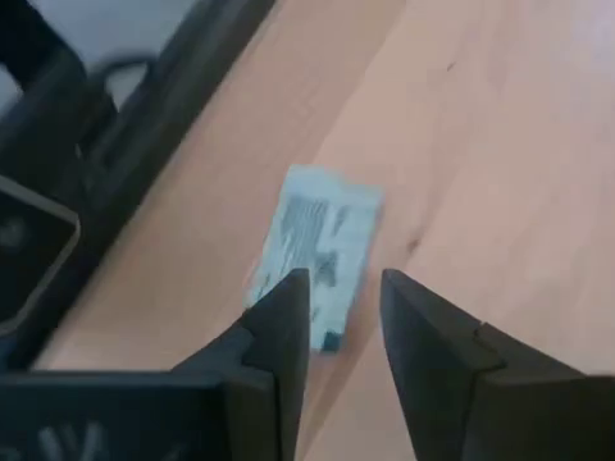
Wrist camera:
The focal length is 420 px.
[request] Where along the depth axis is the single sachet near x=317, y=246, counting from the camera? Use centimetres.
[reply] 14.3 cm
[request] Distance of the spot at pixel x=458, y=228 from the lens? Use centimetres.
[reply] 14.3 cm
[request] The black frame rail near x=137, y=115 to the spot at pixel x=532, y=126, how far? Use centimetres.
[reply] 14.8 cm
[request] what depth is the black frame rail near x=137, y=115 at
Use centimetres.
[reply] 15.9 cm
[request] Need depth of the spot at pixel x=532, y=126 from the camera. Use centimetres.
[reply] 15.0 cm
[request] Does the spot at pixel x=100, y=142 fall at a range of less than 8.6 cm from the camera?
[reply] no
